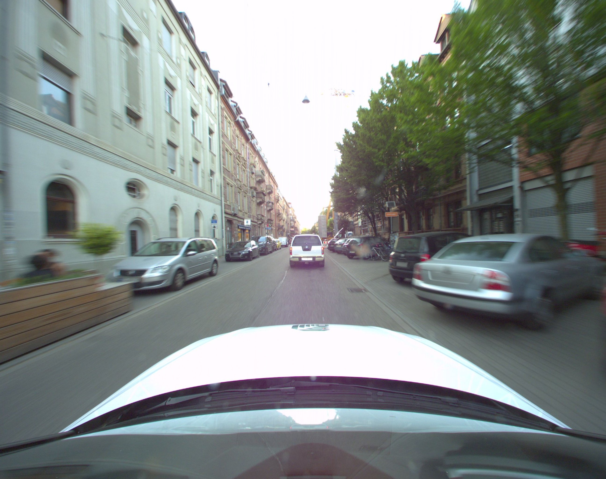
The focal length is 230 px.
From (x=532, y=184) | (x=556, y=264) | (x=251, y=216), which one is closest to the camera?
(x=556, y=264)

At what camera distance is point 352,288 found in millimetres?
7009

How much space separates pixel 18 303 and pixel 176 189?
12346 mm

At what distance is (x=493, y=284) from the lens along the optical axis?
129 inches

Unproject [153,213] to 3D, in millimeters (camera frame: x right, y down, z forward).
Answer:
(-8022, -1264, 11835)

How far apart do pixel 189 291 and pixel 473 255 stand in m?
7.08

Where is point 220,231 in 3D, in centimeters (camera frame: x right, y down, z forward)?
(-796, -57, 2075)

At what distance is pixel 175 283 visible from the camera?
22.3ft

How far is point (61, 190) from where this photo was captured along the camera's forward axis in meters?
9.24

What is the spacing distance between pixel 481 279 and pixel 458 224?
2109cm

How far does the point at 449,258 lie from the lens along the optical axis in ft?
13.5

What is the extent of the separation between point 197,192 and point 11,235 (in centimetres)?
1105

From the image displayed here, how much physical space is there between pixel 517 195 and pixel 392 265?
1133 cm

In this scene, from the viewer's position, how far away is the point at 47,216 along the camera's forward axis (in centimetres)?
700

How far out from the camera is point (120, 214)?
9.71 m

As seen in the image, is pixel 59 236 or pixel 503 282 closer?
pixel 503 282

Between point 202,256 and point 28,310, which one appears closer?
point 28,310

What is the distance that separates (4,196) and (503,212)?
79.6 ft

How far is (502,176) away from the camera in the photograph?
46.9ft

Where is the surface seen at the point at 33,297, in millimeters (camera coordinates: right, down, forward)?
(-3855, 818, 3190)

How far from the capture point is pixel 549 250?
13.3ft

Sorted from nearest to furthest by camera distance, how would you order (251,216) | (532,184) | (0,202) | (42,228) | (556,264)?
(556,264)
(0,202)
(42,228)
(532,184)
(251,216)

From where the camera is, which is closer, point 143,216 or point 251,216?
point 143,216
